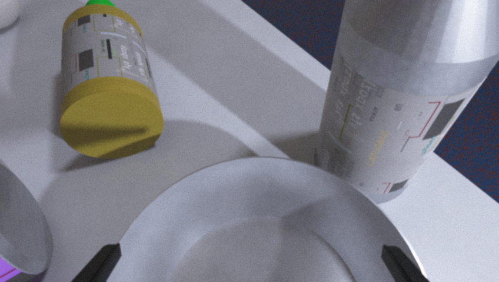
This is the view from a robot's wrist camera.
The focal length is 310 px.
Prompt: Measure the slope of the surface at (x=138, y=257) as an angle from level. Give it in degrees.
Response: 68 deg

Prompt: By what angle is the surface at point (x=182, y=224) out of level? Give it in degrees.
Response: 61 deg

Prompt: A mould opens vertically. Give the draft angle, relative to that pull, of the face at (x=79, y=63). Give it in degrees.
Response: 76 deg

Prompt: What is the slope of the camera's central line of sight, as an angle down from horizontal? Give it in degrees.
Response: 53 deg

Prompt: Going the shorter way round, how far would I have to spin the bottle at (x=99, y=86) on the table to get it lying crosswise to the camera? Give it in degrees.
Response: 70 deg

